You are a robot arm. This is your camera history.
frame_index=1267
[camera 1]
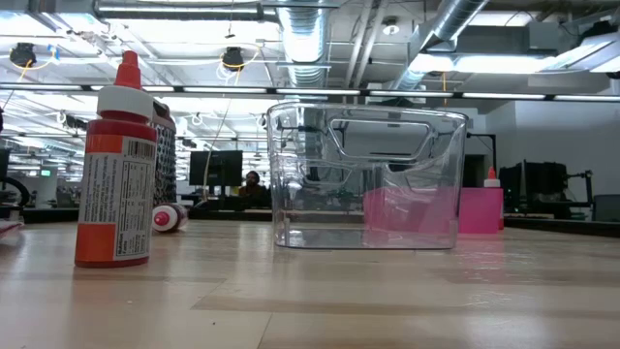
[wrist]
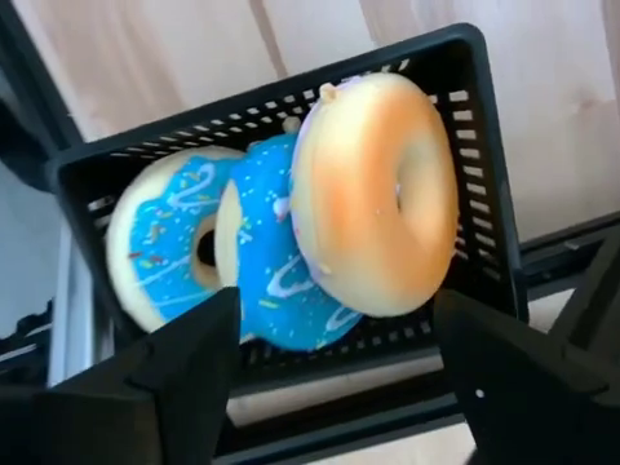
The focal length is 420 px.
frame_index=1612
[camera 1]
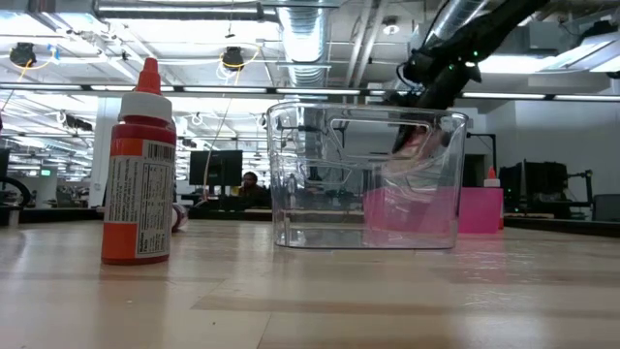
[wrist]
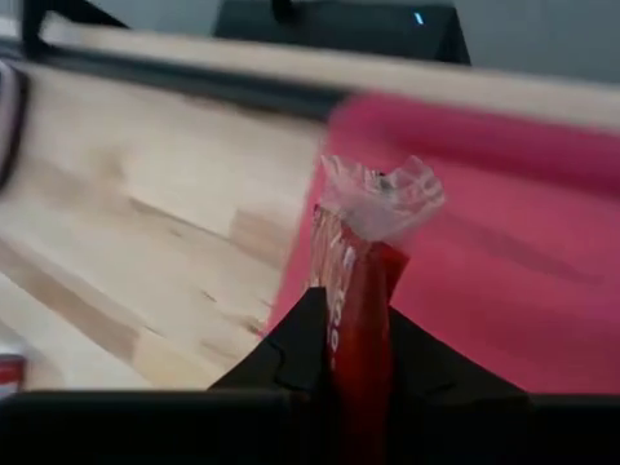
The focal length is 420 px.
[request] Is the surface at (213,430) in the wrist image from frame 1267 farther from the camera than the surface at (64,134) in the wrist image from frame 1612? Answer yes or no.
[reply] No.
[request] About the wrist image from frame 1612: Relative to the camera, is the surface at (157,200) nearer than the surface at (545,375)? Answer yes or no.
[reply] No.
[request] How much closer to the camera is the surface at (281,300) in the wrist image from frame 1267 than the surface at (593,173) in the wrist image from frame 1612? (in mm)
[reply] 55 millimeters.
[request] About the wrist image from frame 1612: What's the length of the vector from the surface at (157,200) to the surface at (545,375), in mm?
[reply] ~292 millimeters.
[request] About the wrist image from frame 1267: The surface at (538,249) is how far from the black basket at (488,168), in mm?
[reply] ~77 millimeters.
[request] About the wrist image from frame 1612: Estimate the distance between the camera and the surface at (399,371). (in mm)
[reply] ~66 millimeters.
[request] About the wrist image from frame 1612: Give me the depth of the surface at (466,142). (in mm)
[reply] ~214 millimeters.
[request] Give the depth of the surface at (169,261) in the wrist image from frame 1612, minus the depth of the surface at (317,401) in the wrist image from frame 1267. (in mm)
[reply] 95 millimeters.
